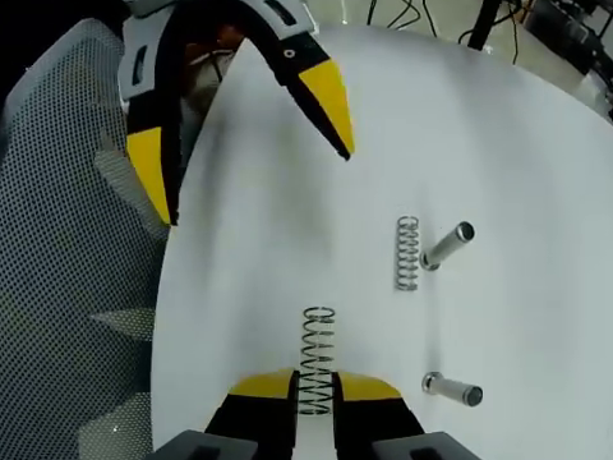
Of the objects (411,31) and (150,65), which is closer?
(150,65)

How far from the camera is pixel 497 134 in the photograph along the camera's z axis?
0.235m

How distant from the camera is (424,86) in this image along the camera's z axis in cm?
26.3

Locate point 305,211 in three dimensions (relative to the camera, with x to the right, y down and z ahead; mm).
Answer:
(0, -14, 203)

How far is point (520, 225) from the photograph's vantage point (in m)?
0.193

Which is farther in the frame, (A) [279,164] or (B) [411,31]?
(B) [411,31]

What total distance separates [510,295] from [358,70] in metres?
0.279

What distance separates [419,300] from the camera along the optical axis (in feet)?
0.570

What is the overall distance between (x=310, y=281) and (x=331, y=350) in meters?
0.049

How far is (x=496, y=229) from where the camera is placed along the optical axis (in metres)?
0.192

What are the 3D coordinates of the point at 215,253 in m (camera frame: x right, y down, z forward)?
(-0.068, 0.017, 0.194)

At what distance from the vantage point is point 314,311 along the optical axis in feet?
0.569

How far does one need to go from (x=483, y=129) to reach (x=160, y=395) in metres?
0.394

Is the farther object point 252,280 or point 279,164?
point 279,164

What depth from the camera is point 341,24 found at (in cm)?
32.9

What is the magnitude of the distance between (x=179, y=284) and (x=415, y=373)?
0.601ft

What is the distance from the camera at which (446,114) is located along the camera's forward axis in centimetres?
24.4
